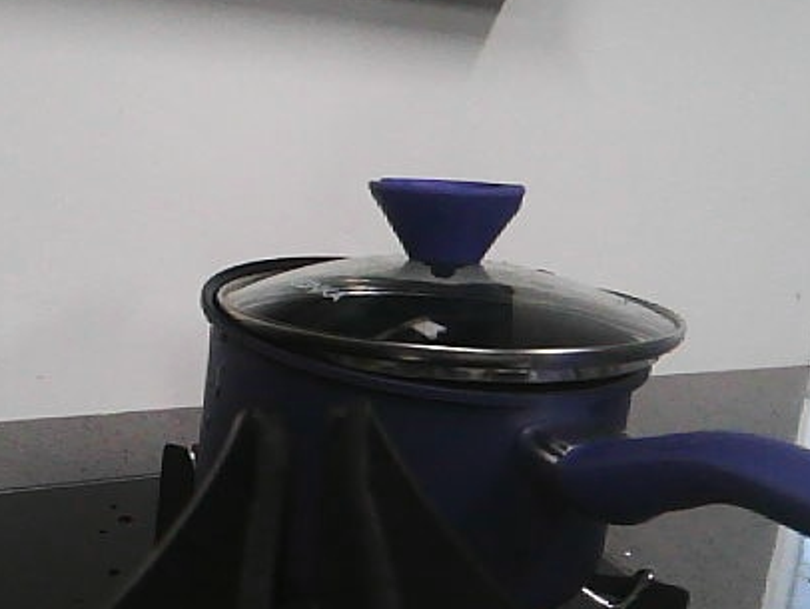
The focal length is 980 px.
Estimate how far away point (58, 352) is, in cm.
58.6
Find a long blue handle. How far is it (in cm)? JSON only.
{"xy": [619, 480], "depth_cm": 27.2}
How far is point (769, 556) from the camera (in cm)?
51.6
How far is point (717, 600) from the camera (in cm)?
47.0
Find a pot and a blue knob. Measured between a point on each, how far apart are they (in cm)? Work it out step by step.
Pot: at (495, 372), depth ≈ 29.2 cm
Blue knob: at (447, 222), depth ≈ 35.4 cm
Difference in the image plane ≈ 4.3 cm
Depth difference = 35.4 - 29.2 = 6.2 cm
Distance = sqrt(difference in the image plane^2 + depth difference^2) = sqrt(4.3^2 + 6.2^2) = 7.5 cm
